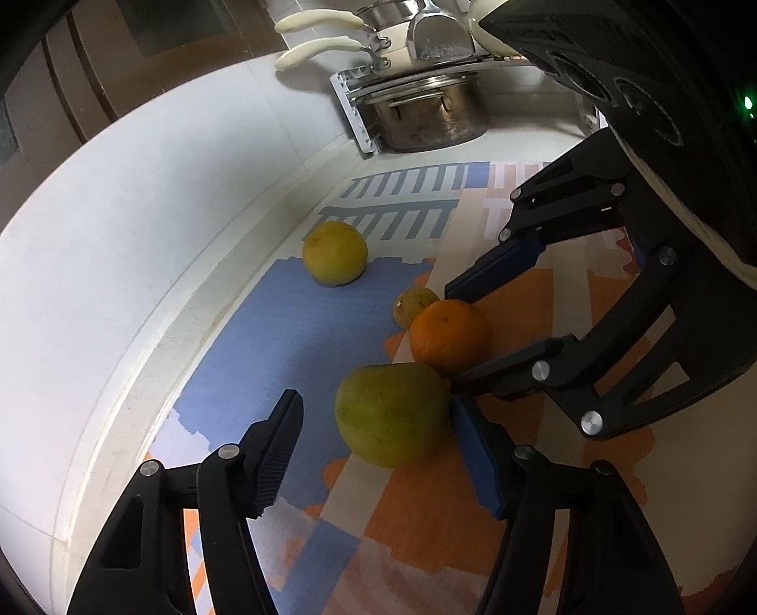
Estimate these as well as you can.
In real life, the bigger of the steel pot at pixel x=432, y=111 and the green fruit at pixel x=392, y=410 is the steel pot.
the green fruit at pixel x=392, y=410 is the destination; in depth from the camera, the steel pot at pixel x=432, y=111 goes closer
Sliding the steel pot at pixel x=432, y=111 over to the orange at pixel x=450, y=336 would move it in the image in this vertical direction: down.
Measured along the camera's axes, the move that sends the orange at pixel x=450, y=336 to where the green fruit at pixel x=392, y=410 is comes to 3 cm left, 3 cm down and 3 cm back.
